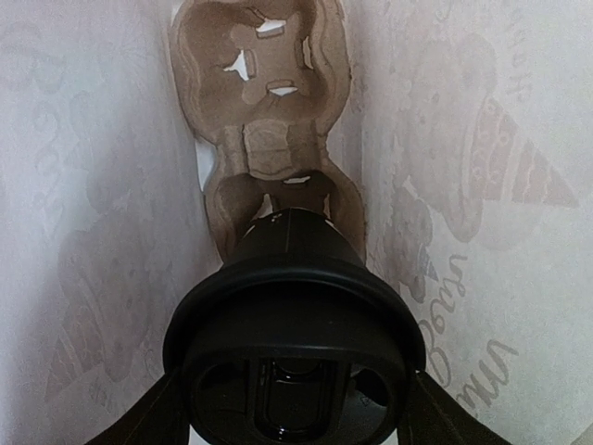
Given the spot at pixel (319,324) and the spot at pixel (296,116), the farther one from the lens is the spot at pixel (296,116).
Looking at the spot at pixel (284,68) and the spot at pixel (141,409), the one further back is the spot at pixel (284,68).
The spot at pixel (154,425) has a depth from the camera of 0.061 m.
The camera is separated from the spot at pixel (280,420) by 0.081 m.
